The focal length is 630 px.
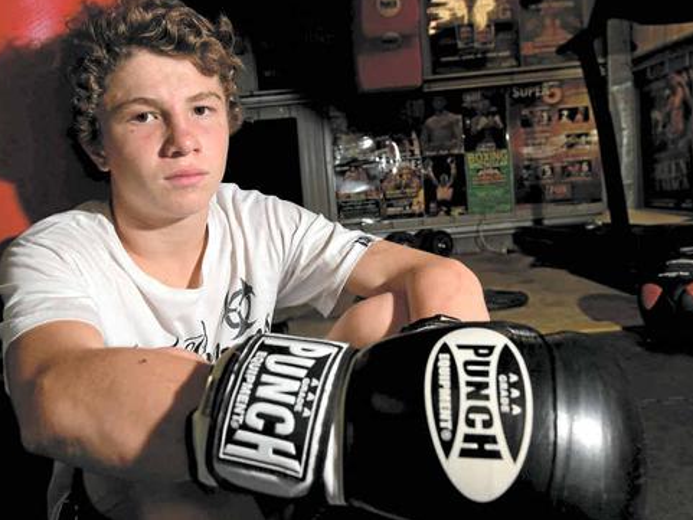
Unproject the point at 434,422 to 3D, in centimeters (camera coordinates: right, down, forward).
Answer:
(7, 13, 50)

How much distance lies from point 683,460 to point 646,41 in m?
3.91

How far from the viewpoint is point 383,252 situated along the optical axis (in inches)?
41.8

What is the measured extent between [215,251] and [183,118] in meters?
0.27

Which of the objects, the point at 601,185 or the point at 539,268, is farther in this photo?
the point at 601,185

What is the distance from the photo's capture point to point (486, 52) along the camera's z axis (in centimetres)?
442

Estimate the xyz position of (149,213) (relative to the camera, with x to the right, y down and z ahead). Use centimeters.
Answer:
(-30, -7, 96)

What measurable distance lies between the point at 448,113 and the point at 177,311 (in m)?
3.82

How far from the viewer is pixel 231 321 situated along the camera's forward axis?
1.09 metres

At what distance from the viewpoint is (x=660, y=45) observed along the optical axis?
4062 mm

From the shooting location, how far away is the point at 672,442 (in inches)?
48.7

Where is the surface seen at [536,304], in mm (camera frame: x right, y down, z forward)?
(842, 198, 2792)

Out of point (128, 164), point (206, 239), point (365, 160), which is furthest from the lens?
point (365, 160)

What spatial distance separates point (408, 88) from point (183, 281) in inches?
128

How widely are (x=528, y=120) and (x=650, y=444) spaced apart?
3592 millimetres

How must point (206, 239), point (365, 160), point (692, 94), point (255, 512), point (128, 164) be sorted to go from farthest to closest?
1. point (365, 160)
2. point (692, 94)
3. point (206, 239)
4. point (128, 164)
5. point (255, 512)

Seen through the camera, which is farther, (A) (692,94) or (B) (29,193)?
(A) (692,94)

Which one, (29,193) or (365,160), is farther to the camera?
(365,160)

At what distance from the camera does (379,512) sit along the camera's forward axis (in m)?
0.52

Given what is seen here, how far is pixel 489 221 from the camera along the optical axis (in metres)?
4.57

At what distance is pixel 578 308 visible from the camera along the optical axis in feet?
8.50

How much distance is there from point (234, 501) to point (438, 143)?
13.3 feet

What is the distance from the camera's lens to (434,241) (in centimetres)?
355
